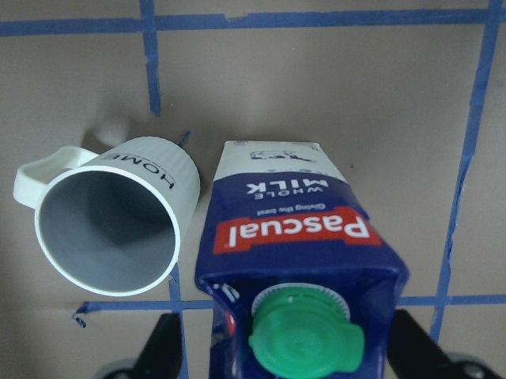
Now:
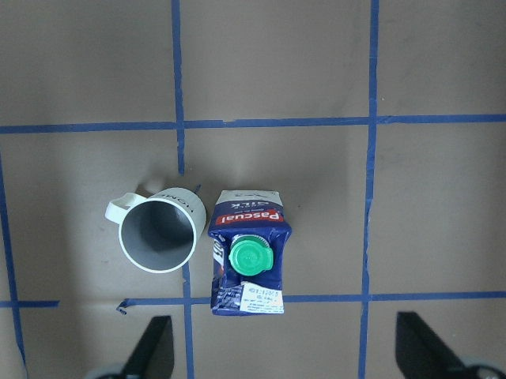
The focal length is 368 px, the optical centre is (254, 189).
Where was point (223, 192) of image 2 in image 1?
[227, 145]
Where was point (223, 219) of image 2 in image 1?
[232, 233]
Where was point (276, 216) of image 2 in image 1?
[361, 229]
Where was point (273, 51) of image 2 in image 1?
out of view
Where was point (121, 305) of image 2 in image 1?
[79, 311]
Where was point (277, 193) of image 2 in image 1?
[318, 146]
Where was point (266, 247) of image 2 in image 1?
[344, 320]
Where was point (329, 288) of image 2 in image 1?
hidden
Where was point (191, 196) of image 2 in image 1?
[173, 153]
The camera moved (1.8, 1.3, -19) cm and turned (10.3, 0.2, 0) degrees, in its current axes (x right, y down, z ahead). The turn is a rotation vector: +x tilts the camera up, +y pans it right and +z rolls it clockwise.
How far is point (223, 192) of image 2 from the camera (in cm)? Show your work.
Same point in image 1: (227, 145)
Lens distortion: small
With the camera's turn undone = (227, 145) rotated by (-10.3, -0.2, 0) degrees = (226, 211)
Shift in y = 211 - 192 = 19 px
Pixels from centre = 211 - 189 = 22 px
Depth = (focal length * move down - pixels from centre * move ahead) / shift = (368 * 1.3 - 22 * (-19)) / 19 = (478.4 - (-418)) / 19 = 896.4 / 19 = 47.2 cm
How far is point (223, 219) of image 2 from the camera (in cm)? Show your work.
Same point in image 1: (232, 233)
Lens distortion: small
With the camera's turn undone = (232, 233) rotated by (-10.3, -0.2, 0) degrees = (230, 302)
Shift in y = 302 - 219 = 83 px
Pixels from centre = 302 - 189 = 113 px
Depth = (focal length * move down - pixels from centre * move ahead) / shift = (368 * 1.3 - 113 * (-19)) / 83 = (478.4 - (-2147)) / 83 = 2625.4 / 83 = 31.6 cm
